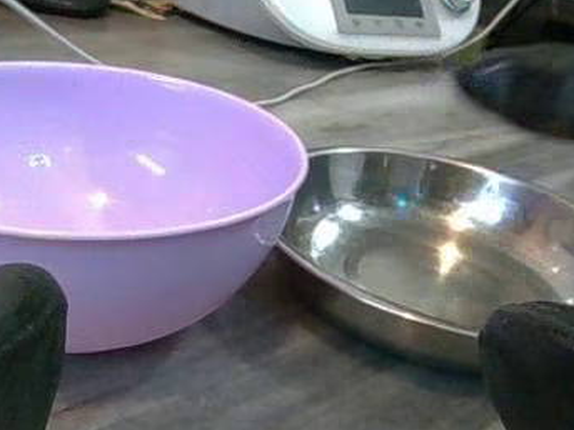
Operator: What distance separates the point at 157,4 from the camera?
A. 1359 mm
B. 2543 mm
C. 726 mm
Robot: C
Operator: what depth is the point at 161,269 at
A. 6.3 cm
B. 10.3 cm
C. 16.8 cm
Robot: C
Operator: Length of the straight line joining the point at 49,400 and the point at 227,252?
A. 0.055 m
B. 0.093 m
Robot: B
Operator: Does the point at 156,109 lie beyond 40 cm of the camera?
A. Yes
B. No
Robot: B
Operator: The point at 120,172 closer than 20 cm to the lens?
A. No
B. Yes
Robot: A
